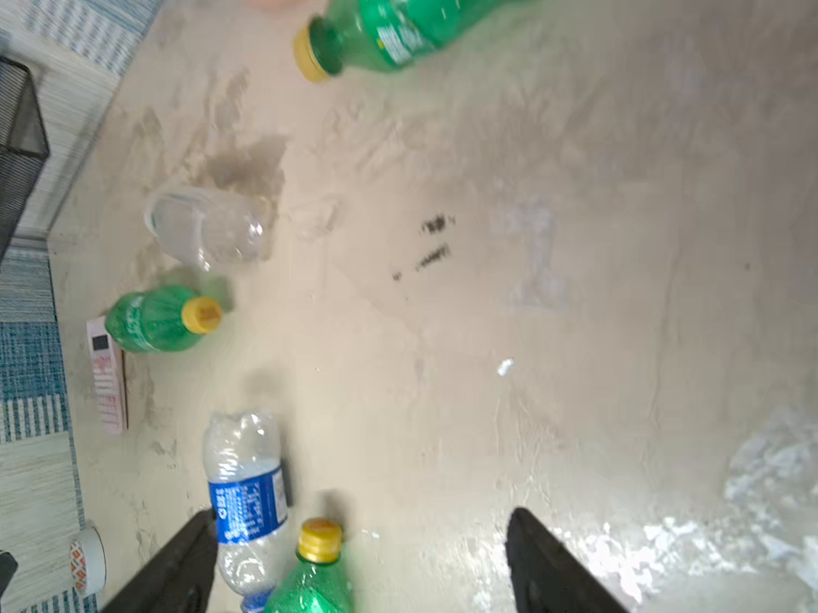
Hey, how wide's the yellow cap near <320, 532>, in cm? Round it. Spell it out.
three centimetres
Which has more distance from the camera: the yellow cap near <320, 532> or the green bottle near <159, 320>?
the green bottle
